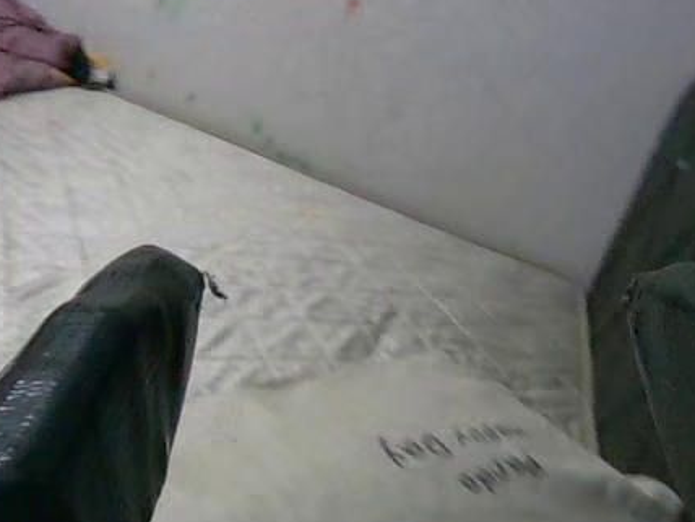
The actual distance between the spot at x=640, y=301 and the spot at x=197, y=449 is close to 404mm.
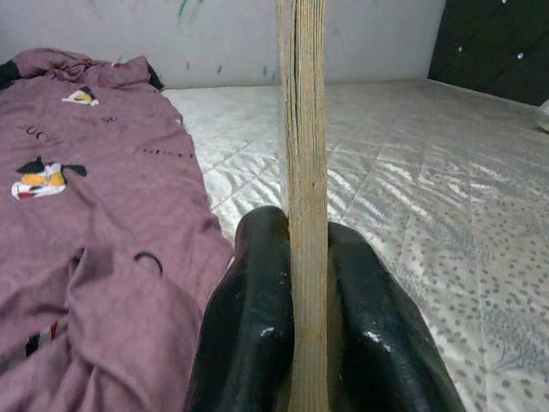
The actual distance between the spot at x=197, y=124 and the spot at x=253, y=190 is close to 402mm.
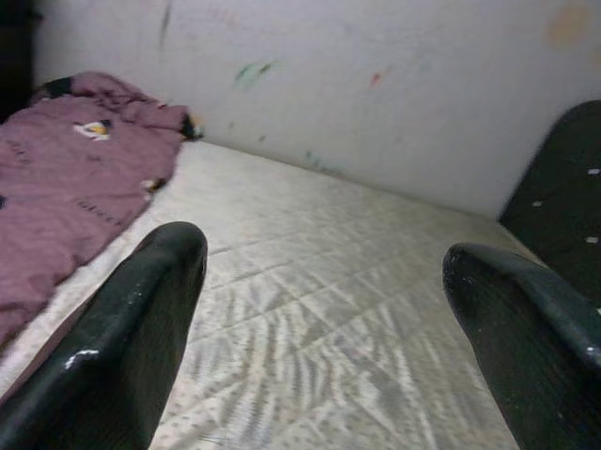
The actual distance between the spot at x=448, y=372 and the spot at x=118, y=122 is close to 1102mm.
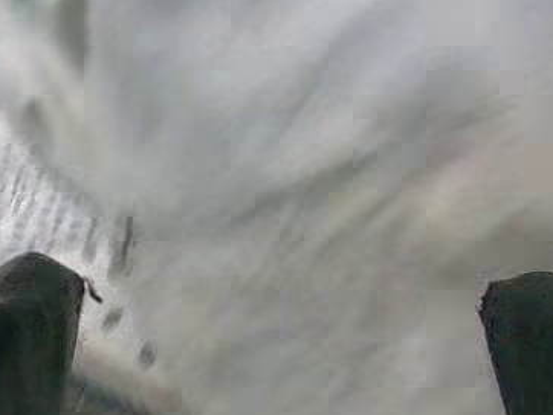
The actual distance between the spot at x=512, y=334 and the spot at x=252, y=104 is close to 82mm.
